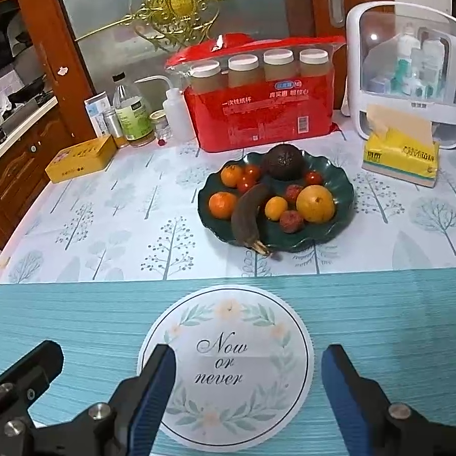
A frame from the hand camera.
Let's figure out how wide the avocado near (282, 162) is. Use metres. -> roughly 0.069 m
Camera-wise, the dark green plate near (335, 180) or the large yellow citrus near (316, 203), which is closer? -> the large yellow citrus
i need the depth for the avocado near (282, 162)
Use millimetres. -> roughly 475 mm
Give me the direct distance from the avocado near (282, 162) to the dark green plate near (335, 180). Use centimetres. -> roughly 9.1 cm
